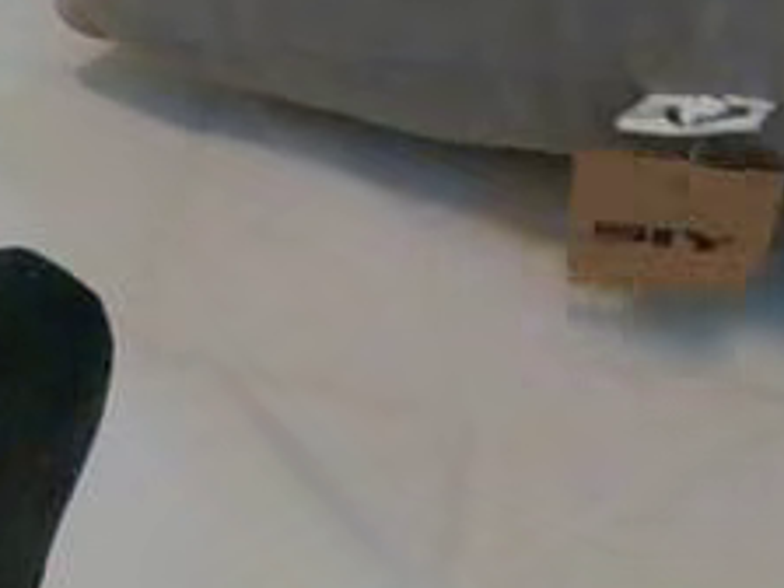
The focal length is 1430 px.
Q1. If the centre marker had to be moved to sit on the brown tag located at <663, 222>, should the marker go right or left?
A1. right

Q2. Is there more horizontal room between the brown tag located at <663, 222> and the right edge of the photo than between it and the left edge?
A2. no

